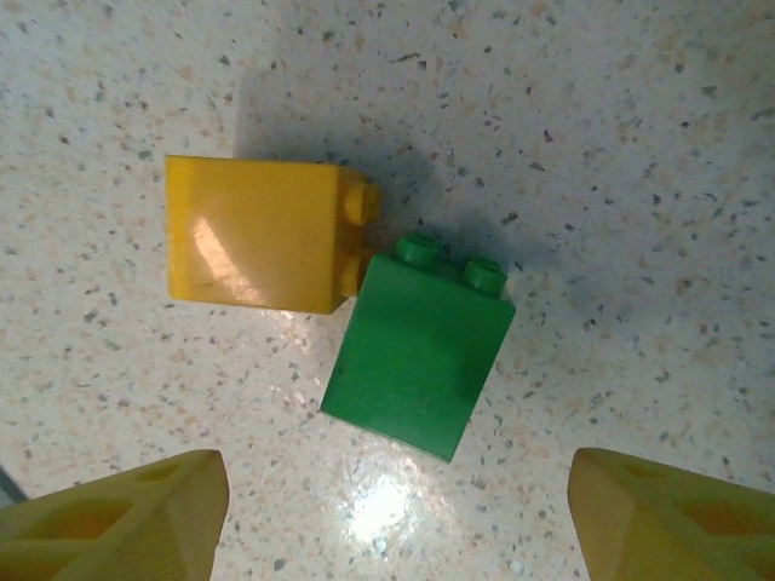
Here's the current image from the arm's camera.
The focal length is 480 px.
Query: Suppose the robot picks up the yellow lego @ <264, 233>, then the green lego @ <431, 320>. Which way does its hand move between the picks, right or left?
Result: right
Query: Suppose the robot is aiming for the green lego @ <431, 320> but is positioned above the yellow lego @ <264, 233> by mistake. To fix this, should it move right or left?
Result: right
